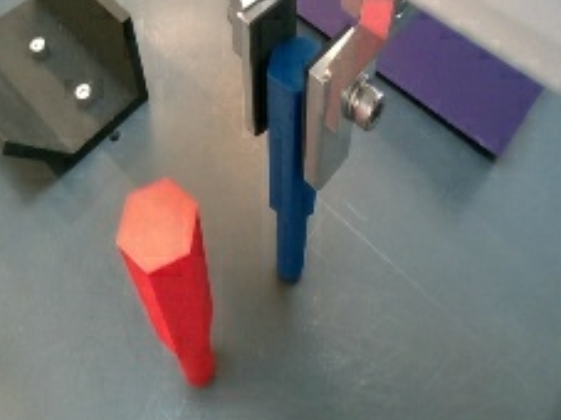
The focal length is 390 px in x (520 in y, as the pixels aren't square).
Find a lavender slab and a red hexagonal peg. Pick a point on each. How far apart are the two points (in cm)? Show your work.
Lavender slab: pixel (460, 82), depth ≈ 23.7 cm
Red hexagonal peg: pixel (159, 238), depth ≈ 10.2 cm
Difference in the image plane ≈ 16.0 cm
Depth difference = 23.7 − 10.2 = 13.5 cm
Straight-line distance = √(difference in the image plane² + depth difference²) = √(16.0² + 13.5²) = 20.9 cm
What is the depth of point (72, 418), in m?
0.175
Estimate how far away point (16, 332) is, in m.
0.190
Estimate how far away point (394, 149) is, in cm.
25.0
